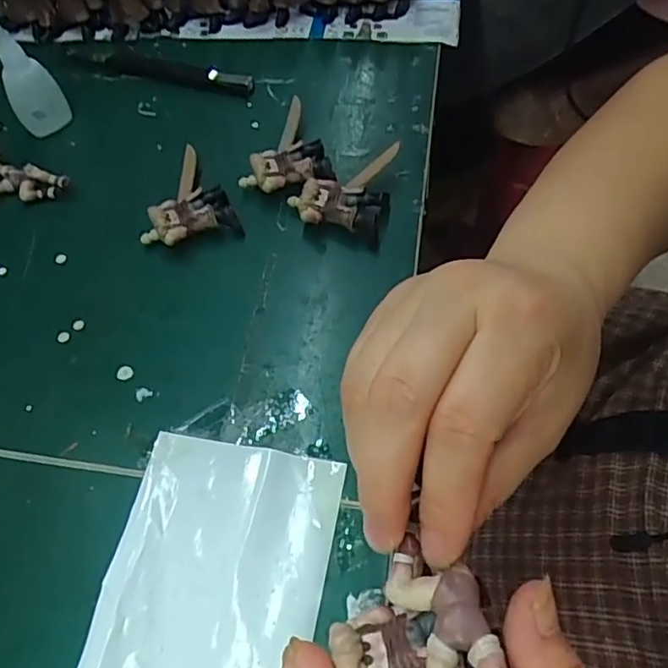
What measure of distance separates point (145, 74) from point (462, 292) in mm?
389

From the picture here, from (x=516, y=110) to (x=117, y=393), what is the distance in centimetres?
66.1

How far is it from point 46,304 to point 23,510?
125 mm

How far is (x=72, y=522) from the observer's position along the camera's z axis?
28.8 cm

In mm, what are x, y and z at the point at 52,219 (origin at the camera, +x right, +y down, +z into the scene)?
(-188, -76, 389)

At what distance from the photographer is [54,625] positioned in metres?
0.264

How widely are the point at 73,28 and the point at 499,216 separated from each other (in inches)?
29.30

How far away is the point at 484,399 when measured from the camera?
160mm

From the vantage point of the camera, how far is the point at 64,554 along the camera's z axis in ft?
0.921

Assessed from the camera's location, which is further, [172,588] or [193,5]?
[193,5]

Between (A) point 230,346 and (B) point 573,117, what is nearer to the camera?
(A) point 230,346

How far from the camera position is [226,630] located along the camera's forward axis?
25.5 cm

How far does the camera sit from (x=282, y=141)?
15.98 inches

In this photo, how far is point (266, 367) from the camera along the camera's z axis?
32.3cm

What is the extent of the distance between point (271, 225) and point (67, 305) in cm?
13.4

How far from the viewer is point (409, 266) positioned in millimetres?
360

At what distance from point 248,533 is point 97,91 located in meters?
0.369

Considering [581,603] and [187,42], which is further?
[187,42]

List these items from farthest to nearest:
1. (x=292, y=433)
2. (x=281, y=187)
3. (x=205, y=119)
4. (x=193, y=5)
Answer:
(x=193, y=5) > (x=205, y=119) > (x=281, y=187) > (x=292, y=433)

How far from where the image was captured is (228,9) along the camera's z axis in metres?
0.489

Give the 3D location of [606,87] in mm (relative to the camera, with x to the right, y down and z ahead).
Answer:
(372, -336, 809)

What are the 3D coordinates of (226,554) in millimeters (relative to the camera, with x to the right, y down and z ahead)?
(-50, 102, 271)

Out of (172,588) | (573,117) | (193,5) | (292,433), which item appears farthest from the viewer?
(573,117)
